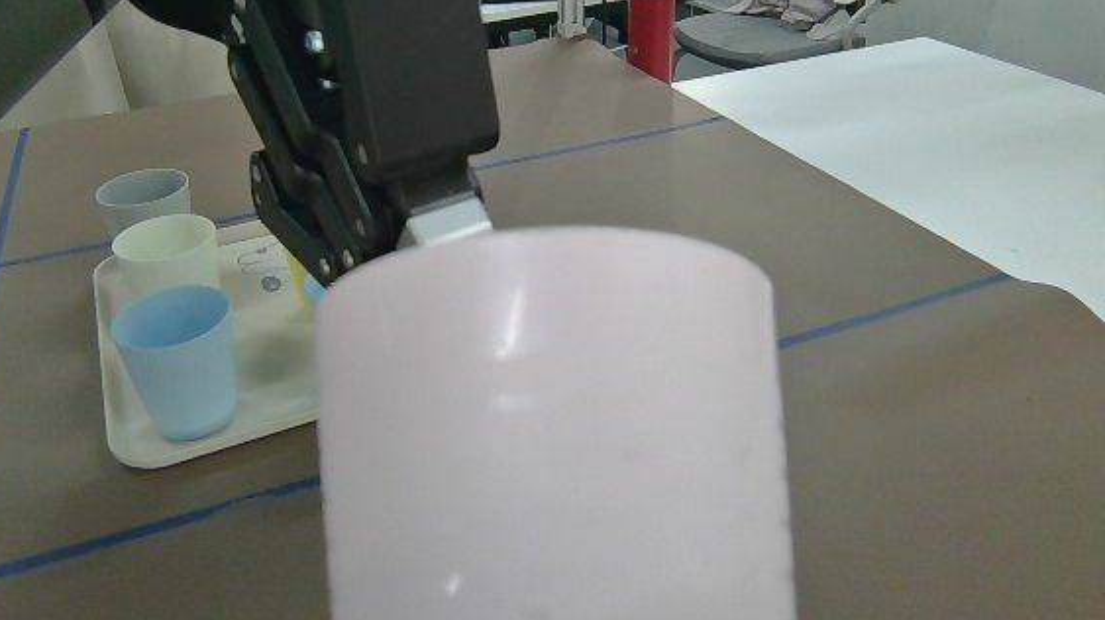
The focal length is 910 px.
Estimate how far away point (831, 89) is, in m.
1.42
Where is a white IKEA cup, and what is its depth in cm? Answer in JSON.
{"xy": [552, 460], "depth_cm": 13.2}
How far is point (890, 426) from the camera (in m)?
0.59
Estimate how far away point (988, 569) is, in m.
0.48
